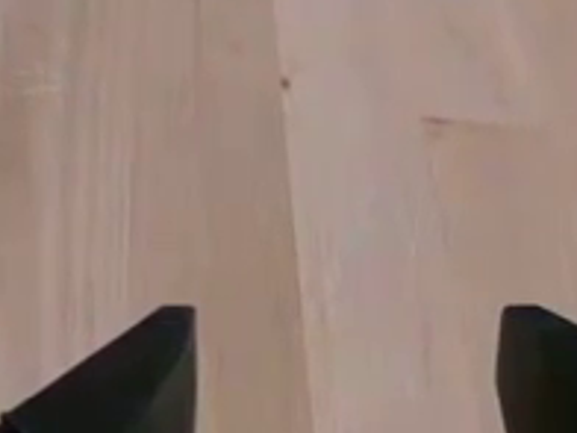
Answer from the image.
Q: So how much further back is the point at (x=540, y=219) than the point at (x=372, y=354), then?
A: 1.7 inches.
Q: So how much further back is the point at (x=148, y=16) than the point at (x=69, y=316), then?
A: 2.5 inches.
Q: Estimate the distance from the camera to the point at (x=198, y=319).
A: 9.8 inches.
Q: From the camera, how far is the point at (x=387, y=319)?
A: 10.4 inches.
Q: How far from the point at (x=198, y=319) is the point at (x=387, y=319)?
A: 2.1 inches.
